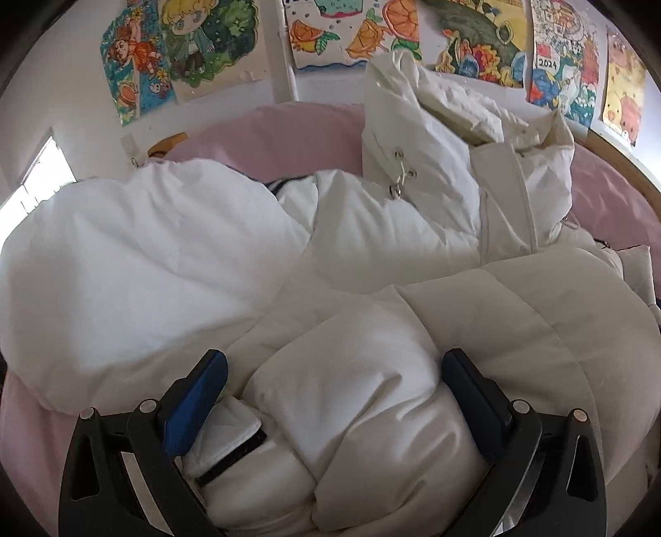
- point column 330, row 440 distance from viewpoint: 71 mm
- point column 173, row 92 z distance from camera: 412 mm
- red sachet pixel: not in the image
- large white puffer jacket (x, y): column 413, row 256
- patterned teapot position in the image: not found
